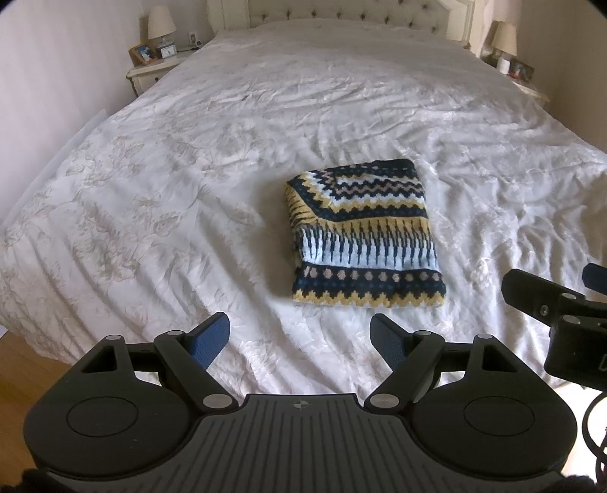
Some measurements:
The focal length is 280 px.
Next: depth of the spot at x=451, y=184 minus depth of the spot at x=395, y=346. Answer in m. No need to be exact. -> 0.38 m
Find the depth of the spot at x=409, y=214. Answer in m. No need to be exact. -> 0.39 m
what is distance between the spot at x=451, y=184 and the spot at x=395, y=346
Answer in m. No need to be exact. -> 0.49 m
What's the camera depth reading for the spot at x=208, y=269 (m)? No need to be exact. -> 0.39 m
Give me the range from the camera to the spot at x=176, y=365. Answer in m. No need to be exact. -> 0.08 m
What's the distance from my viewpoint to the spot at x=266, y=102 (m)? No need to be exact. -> 0.71 m
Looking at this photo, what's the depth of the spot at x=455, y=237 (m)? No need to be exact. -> 0.41 m
